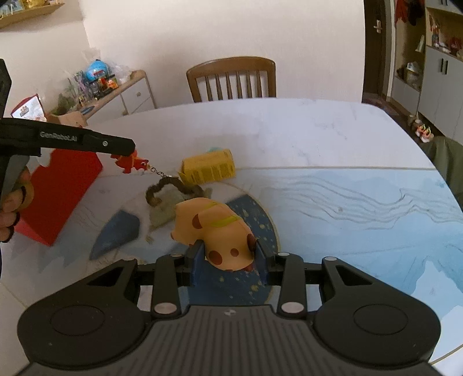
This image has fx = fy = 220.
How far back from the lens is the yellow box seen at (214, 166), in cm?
28.9 cm

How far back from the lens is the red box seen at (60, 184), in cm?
29.0 cm

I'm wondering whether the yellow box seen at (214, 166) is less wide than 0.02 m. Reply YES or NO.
NO

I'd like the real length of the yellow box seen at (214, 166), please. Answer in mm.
77 mm

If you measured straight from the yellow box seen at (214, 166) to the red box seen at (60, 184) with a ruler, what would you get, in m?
0.270 m

